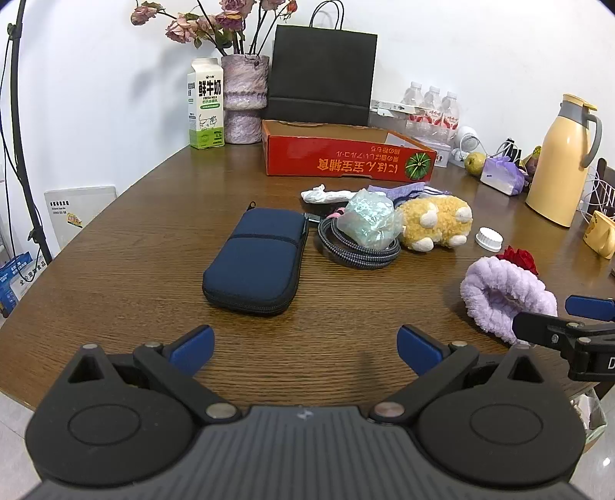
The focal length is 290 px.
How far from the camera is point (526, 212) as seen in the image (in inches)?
19.66

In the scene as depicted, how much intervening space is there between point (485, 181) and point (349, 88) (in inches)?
16.66

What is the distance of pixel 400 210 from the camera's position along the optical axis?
280mm

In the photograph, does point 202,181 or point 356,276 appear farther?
point 202,181

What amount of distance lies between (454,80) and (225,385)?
3.144 feet

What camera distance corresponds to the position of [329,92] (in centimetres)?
62.5

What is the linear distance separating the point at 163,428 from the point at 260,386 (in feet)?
0.395

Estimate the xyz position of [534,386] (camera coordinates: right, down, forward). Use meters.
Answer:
(0.062, 0.035, 0.053)

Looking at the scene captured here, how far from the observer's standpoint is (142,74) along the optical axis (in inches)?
25.33

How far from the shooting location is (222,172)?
1.591 feet

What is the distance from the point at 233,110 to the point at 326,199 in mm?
479

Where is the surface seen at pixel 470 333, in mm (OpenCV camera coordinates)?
(137, 64, 205)

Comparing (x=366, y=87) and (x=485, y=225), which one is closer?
(x=485, y=225)

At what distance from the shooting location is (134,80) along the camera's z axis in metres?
0.650

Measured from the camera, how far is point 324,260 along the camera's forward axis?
0.276 metres

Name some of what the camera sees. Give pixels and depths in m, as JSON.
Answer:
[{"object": "round wooden table", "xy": [153, 239], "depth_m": 0.287}, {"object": "crumpled iridescent wrapper", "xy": [371, 225], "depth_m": 0.261}]

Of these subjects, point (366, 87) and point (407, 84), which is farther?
point (407, 84)

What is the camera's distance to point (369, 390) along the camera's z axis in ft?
0.534
